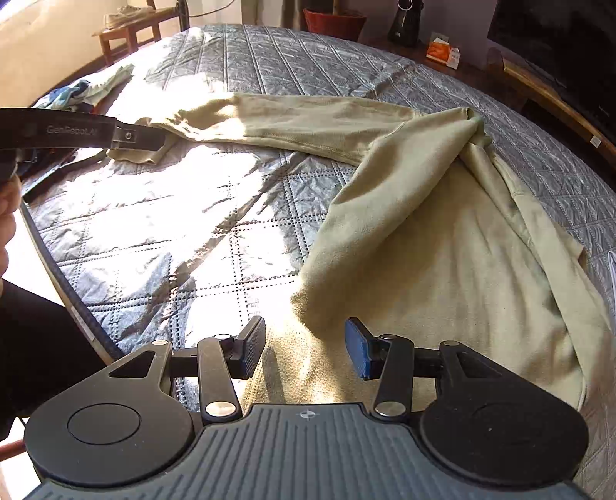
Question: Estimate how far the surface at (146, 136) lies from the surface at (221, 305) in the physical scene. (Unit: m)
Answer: It's about 0.14 meters.

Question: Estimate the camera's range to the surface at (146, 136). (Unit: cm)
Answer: That's 17 centimeters.

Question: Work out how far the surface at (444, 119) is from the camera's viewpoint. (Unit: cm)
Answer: It's roughly 29 centimeters from the lens.

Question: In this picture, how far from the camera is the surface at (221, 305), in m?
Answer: Somewhere near 0.19 meters.

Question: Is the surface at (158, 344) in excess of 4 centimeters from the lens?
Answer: Yes

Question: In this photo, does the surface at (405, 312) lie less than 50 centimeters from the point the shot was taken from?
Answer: Yes

